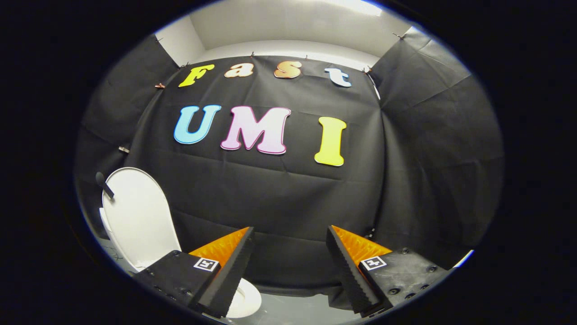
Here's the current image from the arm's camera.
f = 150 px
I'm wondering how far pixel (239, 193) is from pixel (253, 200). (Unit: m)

0.081

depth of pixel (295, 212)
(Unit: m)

0.672

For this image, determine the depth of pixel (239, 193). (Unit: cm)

68.3

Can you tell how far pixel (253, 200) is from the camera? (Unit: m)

0.677

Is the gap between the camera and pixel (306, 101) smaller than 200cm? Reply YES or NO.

YES.

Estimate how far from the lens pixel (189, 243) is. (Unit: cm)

59.3

